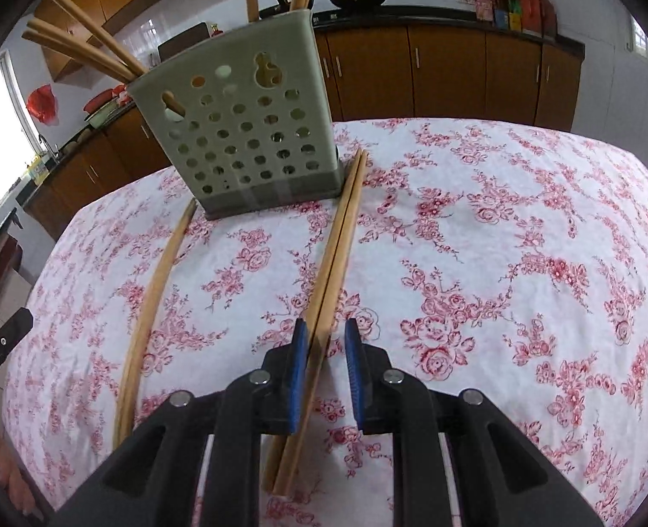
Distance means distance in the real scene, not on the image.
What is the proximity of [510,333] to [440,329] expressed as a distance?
0.043m

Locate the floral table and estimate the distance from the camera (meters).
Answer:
[498,241], 0.149 meters

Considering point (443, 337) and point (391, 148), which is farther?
point (391, 148)

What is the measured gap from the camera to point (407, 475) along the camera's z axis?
0.136 ft

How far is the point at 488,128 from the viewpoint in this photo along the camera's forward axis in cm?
24.6

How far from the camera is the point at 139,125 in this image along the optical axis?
1.147 metres

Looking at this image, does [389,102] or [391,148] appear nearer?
[391,148]

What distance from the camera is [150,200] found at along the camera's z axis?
0.926 feet

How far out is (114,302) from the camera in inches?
7.36

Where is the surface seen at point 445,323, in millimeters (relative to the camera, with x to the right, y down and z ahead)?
(65, 32, 126)

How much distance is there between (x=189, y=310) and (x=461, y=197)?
0.219m

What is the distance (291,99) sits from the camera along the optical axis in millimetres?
141

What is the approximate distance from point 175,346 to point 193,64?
7.13 inches

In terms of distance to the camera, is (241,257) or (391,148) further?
(391,148)

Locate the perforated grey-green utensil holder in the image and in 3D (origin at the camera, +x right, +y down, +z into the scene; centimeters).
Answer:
(246, 126), at (-5.2, -9.2, 15.5)

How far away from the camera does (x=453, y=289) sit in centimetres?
13.7

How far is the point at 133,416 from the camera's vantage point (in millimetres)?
119

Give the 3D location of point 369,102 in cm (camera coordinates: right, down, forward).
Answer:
(22.7, -81.4, 113.6)

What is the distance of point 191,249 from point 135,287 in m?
0.068
